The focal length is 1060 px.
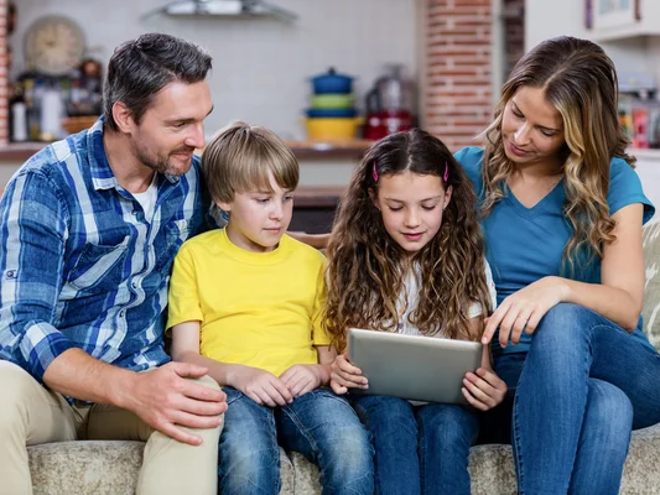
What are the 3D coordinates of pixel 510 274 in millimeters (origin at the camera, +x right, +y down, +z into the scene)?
(361, 53, 2114)

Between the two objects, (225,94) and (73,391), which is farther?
(225,94)

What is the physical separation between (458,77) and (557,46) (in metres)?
5.13

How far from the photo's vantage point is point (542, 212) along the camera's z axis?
2128mm

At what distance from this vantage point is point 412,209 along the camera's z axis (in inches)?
78.5

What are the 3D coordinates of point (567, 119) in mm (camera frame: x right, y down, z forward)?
(452, -243, 2012)

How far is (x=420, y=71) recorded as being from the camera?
7.73 meters

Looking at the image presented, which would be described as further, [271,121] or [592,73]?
[271,121]

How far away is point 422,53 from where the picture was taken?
7596mm

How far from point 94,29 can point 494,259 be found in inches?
237

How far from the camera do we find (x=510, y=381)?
2.03 m

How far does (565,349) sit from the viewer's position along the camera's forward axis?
5.74 ft

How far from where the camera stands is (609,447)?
1.74m

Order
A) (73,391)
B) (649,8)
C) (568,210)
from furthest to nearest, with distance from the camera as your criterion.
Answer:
(649,8)
(568,210)
(73,391)

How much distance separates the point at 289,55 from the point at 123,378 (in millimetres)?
6357

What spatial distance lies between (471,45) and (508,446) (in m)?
5.53

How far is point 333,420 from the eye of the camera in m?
1.83

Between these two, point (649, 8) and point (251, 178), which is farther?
point (649, 8)

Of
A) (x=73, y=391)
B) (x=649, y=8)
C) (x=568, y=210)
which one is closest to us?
(x=73, y=391)

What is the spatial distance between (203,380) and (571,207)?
2.61ft

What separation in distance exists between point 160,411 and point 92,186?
1.52 feet

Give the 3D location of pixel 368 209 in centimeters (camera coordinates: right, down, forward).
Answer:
(8, -8, 211)

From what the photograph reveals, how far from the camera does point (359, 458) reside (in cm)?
177
